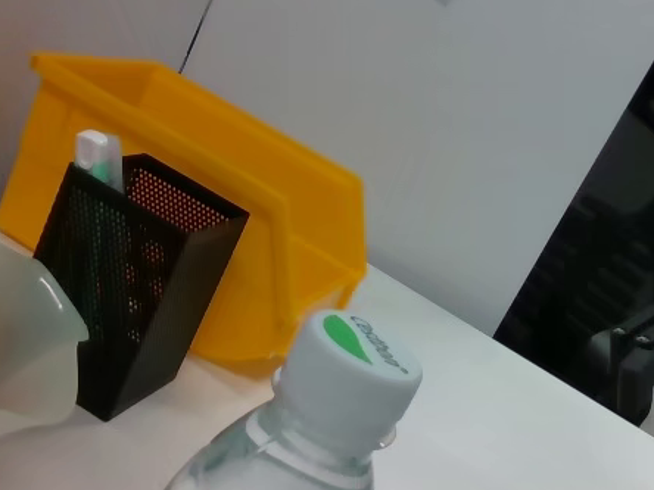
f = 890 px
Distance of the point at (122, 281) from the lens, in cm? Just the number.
43.4
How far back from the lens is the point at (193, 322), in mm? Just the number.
492
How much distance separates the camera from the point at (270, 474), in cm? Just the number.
21.2
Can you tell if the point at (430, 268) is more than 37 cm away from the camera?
yes
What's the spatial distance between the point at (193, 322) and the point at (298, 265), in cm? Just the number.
15.5
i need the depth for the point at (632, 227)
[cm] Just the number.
175.3
